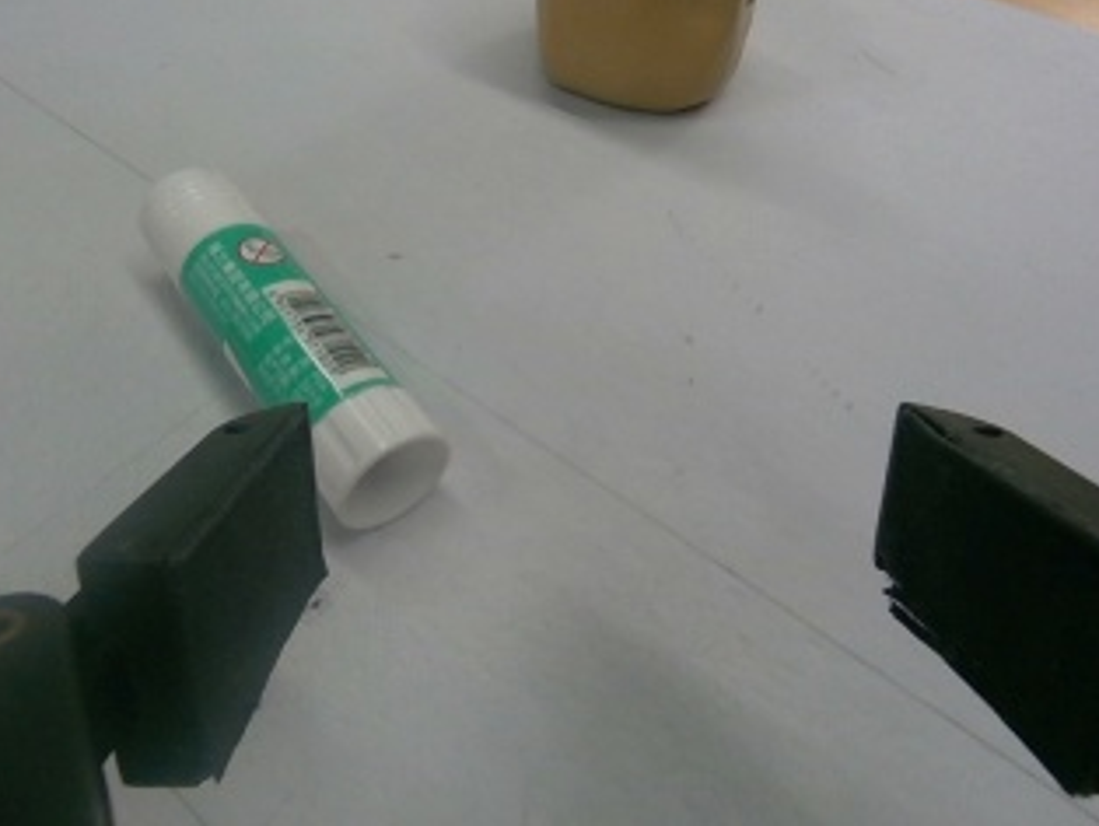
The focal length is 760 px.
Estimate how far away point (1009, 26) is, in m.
0.30
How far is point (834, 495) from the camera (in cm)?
16.6
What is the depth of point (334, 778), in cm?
12.6
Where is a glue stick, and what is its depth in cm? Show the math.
Pixel: (302, 362)
Opposite edges: (242, 374), (334, 310)
Span in pixels = sqrt((334 - 242)^2 + (374 - 310)^2) = 112 px
Actual span ≈ 2.2 cm
Distance = focal length * actual span / span in pixels = 760 * 2.2 / 112 = 14.9 cm
